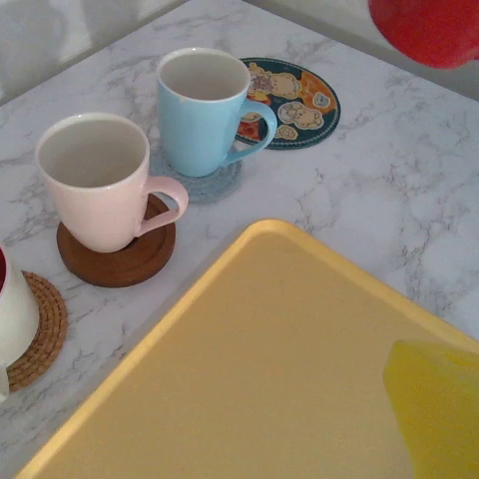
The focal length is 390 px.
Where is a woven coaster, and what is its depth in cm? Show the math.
Pixel: (45, 324)
Edges: (31, 382), (48, 281)
Apparent size = sqrt((48 - 31)^2 + (382 - 281)^2) = 102 px
Actual size ≈ 8.3 cm
Distance = focal length * actual size / apparent size = 390 * 8.3 / 102 = 31.7 cm
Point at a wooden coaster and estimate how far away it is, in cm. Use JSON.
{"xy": [122, 264], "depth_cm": 34.6}
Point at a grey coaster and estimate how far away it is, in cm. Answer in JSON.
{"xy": [217, 185], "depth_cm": 40.9}
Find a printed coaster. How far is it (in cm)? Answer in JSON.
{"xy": [296, 95], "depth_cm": 50.7}
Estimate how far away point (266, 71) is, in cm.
53.3
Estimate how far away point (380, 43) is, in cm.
60.0
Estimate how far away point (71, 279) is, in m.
0.34
